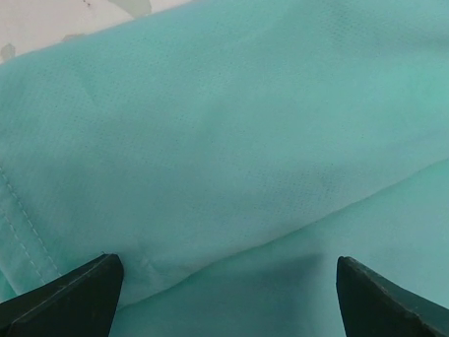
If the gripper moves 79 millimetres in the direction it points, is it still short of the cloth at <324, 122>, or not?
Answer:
No.
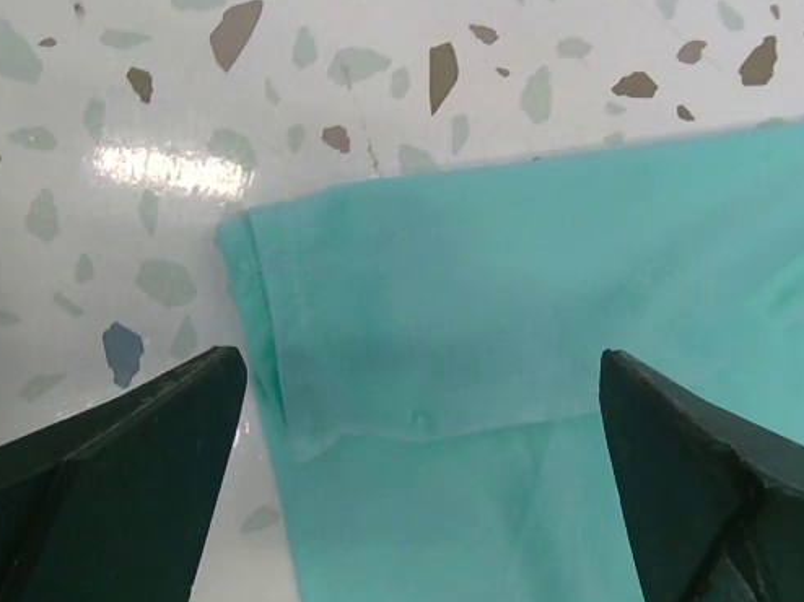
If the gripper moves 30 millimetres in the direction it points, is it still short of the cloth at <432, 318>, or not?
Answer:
Yes.
